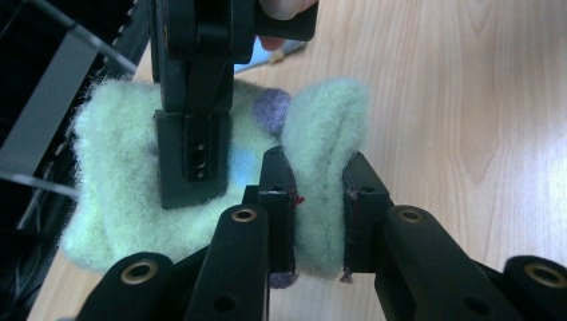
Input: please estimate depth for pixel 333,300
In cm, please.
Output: 20.7 centimeters
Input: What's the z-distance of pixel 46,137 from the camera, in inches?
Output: 59.0 inches
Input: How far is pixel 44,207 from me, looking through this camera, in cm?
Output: 156.3 centimeters
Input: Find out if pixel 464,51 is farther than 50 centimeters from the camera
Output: No
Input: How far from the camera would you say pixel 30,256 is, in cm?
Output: 150.8 centimeters
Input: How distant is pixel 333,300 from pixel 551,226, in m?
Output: 0.140 meters
